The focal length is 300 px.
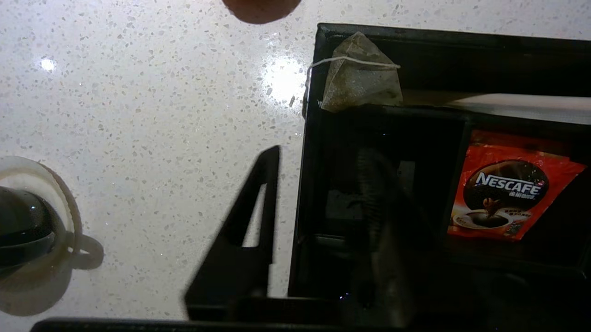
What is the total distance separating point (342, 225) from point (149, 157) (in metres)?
0.169

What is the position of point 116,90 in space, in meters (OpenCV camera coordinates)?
(-0.154, -0.066, 0.252)

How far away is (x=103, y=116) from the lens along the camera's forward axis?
25.5cm

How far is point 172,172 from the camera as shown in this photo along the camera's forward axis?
25.0 centimetres

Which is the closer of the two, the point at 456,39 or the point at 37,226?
the point at 456,39

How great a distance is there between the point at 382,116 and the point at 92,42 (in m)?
0.252

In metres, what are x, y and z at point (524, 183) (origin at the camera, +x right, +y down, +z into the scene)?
(0.137, 0.010, 0.179)

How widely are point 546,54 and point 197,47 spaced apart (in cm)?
23.0

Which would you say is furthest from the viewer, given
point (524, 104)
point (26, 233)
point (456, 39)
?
point (26, 233)

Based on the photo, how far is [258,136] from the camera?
0.797 ft

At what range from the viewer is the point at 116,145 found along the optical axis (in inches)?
10.05

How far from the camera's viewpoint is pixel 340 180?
0.227 meters

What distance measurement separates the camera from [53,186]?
258 millimetres

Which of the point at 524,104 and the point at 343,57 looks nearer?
the point at 343,57

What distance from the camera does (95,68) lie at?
25.3 cm

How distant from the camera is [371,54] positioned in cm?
14.2

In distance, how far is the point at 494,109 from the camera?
0.176 metres

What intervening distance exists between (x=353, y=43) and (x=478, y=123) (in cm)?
8.0

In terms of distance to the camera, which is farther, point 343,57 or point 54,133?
point 54,133

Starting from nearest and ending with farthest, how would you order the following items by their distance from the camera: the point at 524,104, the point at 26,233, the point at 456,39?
the point at 456,39 < the point at 524,104 < the point at 26,233

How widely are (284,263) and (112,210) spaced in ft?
0.511

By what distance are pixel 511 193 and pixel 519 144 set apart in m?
0.033

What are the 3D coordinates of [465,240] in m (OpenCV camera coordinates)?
(0.114, 0.050, 0.202)
